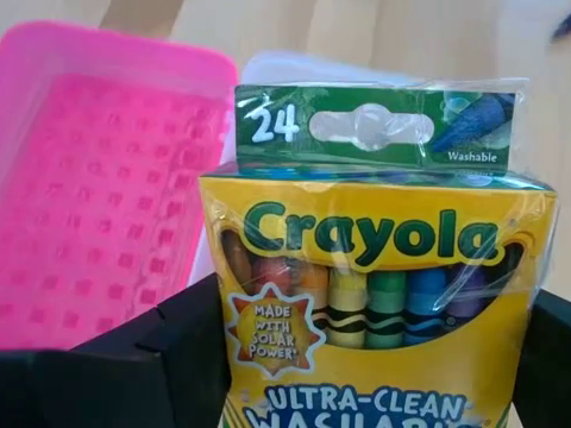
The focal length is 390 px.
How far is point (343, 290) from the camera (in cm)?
7.8
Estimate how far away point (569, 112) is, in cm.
27.9
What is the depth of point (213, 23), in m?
0.274
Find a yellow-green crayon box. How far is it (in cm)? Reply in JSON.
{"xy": [381, 256], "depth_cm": 7.7}
